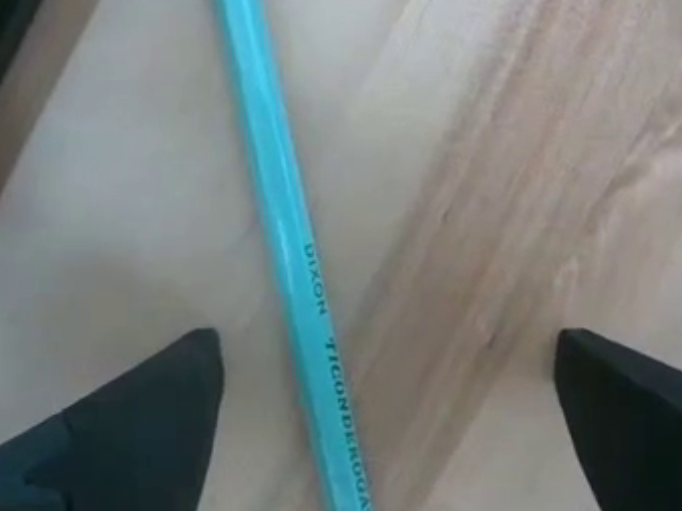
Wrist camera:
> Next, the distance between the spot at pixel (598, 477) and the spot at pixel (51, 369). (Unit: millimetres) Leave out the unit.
80
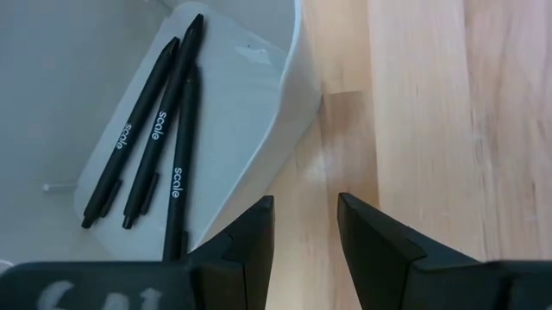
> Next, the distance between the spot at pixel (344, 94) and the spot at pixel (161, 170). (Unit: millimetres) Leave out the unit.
121
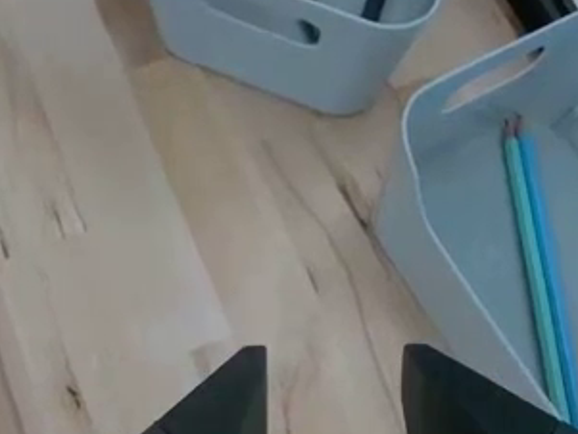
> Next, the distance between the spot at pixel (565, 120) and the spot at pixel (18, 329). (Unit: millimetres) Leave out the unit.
288
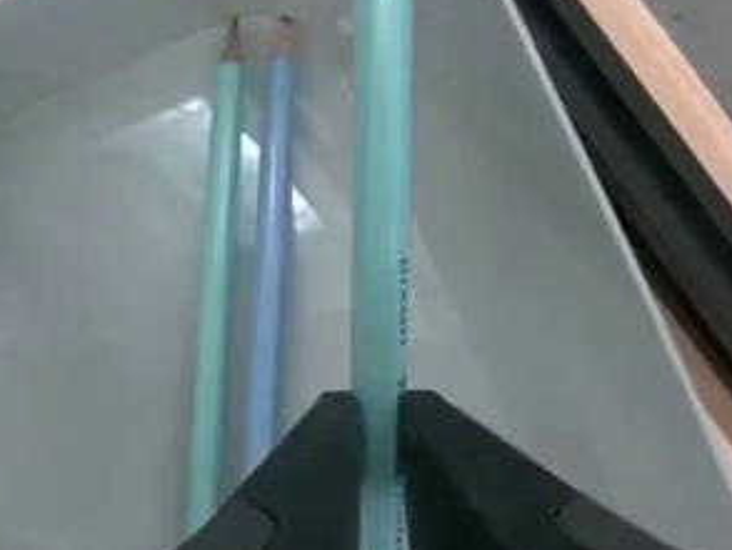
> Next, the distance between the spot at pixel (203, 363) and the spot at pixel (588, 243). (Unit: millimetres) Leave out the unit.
97
